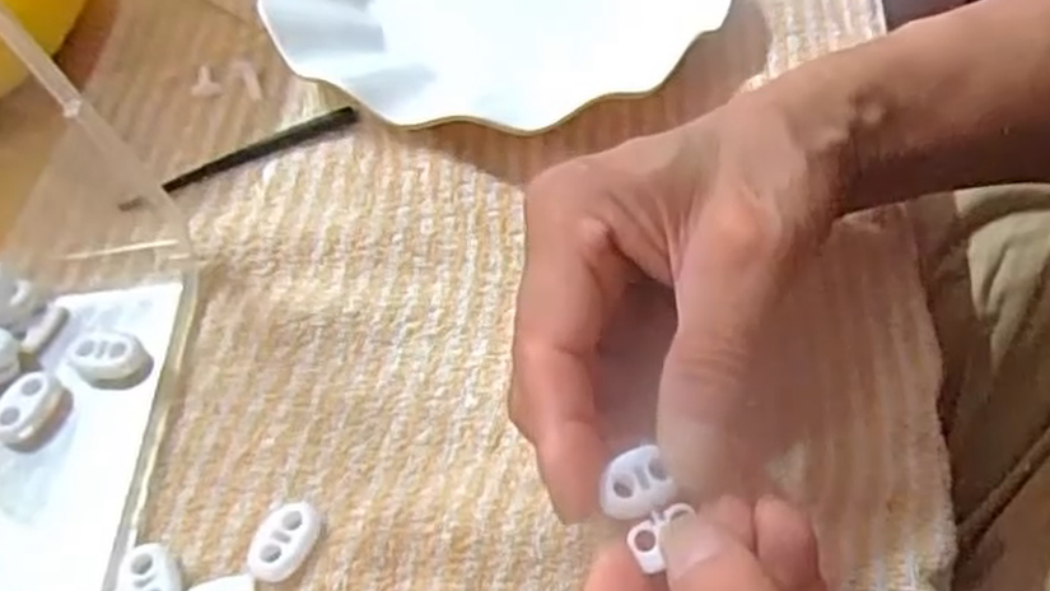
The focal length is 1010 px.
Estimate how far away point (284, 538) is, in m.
0.279
